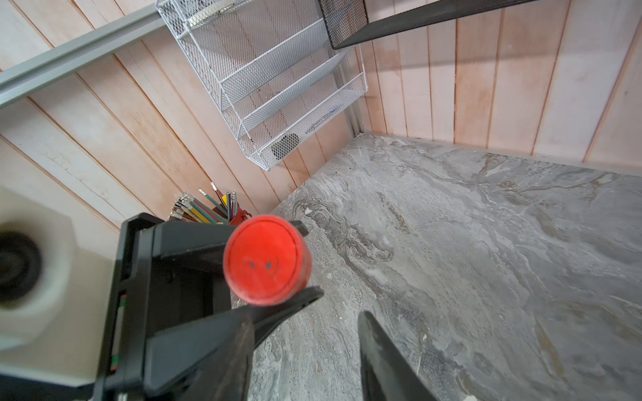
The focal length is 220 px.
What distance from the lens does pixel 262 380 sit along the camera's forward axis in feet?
1.057

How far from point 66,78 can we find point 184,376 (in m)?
0.530

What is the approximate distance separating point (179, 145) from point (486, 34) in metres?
0.621

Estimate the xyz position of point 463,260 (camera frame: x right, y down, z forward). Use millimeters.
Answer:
(226, 85, 323)

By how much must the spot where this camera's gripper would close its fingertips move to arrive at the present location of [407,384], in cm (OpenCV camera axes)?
(2.6, -0.5, -3.6)

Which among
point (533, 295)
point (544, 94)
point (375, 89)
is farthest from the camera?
point (375, 89)

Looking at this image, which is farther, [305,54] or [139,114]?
[305,54]

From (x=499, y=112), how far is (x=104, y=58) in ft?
2.406

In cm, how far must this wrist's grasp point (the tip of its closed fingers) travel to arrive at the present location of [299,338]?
29.0

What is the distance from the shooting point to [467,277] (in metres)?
0.307

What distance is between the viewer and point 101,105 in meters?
0.416

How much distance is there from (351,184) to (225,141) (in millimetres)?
326

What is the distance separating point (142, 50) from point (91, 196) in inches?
11.26

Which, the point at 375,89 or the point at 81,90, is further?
the point at 375,89

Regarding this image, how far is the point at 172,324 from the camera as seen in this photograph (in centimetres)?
11.0

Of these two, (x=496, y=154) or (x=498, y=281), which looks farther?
(x=496, y=154)

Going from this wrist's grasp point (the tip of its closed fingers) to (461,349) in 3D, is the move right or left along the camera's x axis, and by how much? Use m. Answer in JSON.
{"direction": "right", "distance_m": 0.176}

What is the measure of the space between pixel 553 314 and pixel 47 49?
30.87 inches

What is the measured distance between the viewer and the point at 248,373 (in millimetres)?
85

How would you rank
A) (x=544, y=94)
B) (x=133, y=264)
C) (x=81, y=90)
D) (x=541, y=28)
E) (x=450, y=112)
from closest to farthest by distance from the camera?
1. (x=133, y=264)
2. (x=541, y=28)
3. (x=544, y=94)
4. (x=81, y=90)
5. (x=450, y=112)

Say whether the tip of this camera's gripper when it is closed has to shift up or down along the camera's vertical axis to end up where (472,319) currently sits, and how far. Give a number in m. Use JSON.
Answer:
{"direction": "down", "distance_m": 0.088}

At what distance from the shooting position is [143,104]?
450mm

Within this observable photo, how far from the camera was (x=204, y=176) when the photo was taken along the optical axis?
55.0cm

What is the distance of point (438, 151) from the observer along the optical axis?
1.659 ft

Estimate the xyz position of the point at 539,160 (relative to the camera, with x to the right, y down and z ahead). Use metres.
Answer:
(0.398, -0.060, 0.384)

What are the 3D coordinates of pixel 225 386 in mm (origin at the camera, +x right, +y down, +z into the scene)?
(-23, 50, 64)

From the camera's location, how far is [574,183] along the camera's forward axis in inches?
13.14
